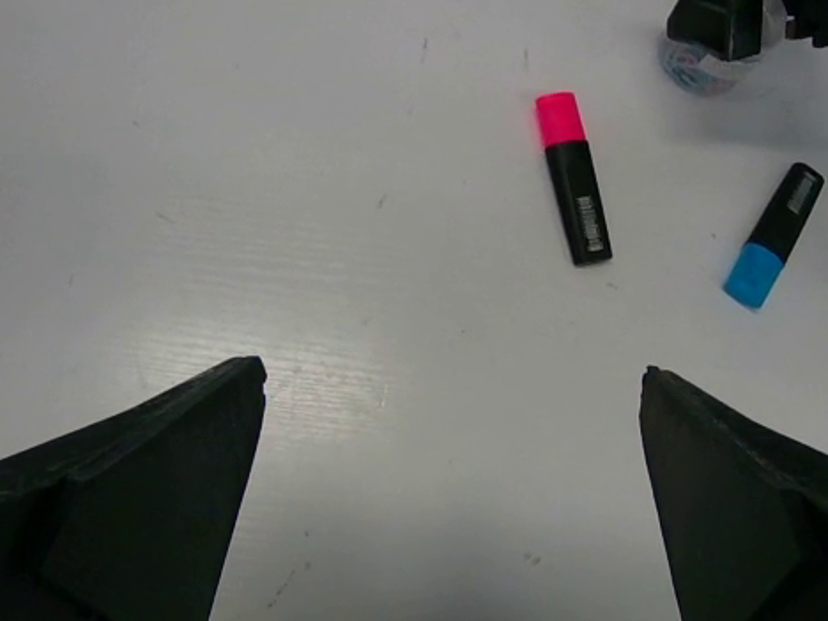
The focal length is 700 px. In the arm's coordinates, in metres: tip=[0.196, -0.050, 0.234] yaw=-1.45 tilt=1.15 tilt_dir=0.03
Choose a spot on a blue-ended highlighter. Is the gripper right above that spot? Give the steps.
Blue-ended highlighter: at (768, 246)
Going straight down, the gripper lands at: (375, 439)
Gap right in the picture: about 0.229 m
Gap up in the picture: about 0.119 m
Picture right, in the arm's axes = (cos(yaw), sin(yaw)) = (cos(-1.45), sin(-1.45)) = (0.121, -0.993)
Picture up, in the arm's axes = (-sin(yaw), cos(yaw)) = (0.993, 0.121)
Move = gap right * picture right + gap up * picture up = 0.229 * (0.121, -0.993) + 0.119 * (0.993, 0.121) = (0.146, -0.213) m
Goal = tip + move = (0.196, -0.050) + (0.146, -0.213) = (0.342, -0.263) m
Length of the move = sqrt(0.146^2 + (-0.213)^2) = 0.258 m
Lined up (within 0.02 m)? 0.258 >= 0.02, so no
